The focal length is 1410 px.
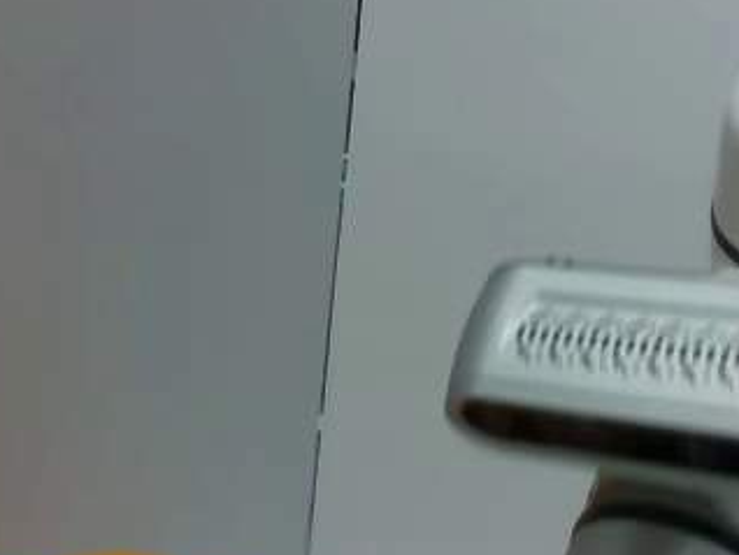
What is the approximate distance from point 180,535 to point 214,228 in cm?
18.5

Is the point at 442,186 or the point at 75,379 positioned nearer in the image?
the point at 75,379

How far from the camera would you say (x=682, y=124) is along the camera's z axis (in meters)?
0.921

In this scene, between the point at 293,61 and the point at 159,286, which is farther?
the point at 293,61

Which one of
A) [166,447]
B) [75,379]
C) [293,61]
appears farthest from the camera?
[293,61]

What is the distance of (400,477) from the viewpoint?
975 millimetres

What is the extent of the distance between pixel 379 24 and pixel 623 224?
22.0cm

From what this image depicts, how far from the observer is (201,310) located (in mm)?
839

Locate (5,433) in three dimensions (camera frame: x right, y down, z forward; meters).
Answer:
(-0.177, 0.076, 0.683)

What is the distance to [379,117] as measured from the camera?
99.0 centimetres

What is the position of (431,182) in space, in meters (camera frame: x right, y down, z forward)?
(0.042, -0.065, 0.976)

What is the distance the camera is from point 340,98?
0.984 meters

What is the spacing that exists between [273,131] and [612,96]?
22.3cm

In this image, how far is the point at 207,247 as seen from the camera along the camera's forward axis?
2.756ft

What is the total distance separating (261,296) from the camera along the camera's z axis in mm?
903

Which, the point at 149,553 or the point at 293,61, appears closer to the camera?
the point at 149,553

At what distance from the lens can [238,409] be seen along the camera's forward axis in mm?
886

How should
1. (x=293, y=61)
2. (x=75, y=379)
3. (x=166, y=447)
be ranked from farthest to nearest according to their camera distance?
1. (x=293, y=61)
2. (x=166, y=447)
3. (x=75, y=379)

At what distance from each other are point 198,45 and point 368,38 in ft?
0.670

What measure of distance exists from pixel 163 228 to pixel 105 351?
0.277ft

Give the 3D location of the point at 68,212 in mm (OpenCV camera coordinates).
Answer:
(-153, -33, 717)

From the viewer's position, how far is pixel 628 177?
932mm

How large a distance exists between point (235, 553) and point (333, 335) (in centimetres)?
17.8
